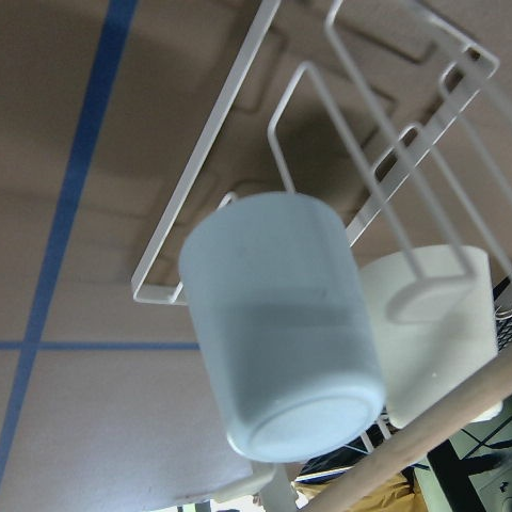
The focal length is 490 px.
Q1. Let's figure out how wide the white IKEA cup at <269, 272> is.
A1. 6.0 cm.

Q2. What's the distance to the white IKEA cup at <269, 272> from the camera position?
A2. 16.8 cm.

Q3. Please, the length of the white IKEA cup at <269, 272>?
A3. 10.0 cm.

